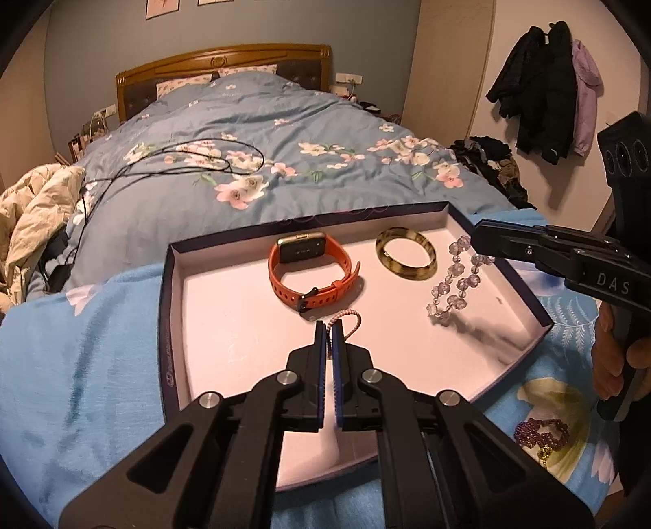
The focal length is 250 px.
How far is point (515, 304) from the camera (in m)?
0.20
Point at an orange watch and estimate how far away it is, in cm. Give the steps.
Location: (313, 245)
Endpoints: (277, 241), (339, 299)
Apparent size = sqrt((339 - 277)**2 + (299 - 241)**2) = 85 px
Actual size ~ 6.7 cm
Distance from the camera = focal length * actual size / apparent size = 250 * 6.7 / 85 = 19.7 cm
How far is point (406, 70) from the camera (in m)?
1.84
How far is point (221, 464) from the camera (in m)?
0.05
